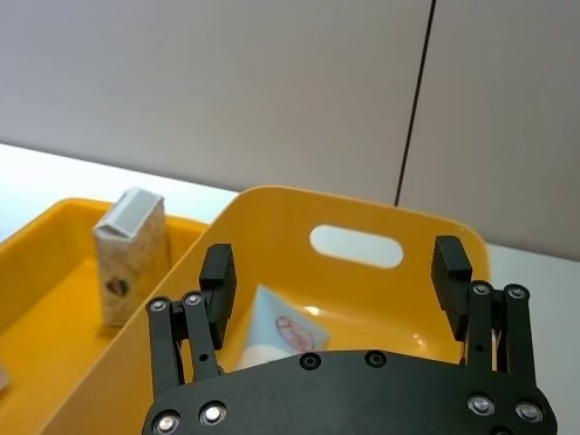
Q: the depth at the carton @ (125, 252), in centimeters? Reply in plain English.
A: From the lens, the carton @ (125, 252) is about 34.2 cm away.
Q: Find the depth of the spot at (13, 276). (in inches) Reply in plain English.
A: The depth of the spot at (13, 276) is 15.4 in.
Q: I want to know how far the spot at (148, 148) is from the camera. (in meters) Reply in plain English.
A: The spot at (148, 148) is at a depth of 0.552 m.
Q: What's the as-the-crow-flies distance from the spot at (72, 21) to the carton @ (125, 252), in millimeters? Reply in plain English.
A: The spot at (72, 21) and the carton @ (125, 252) are 296 mm apart.
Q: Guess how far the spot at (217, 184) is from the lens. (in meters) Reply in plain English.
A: The spot at (217, 184) is at a depth of 0.546 m.
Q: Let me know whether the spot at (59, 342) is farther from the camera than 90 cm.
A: No.
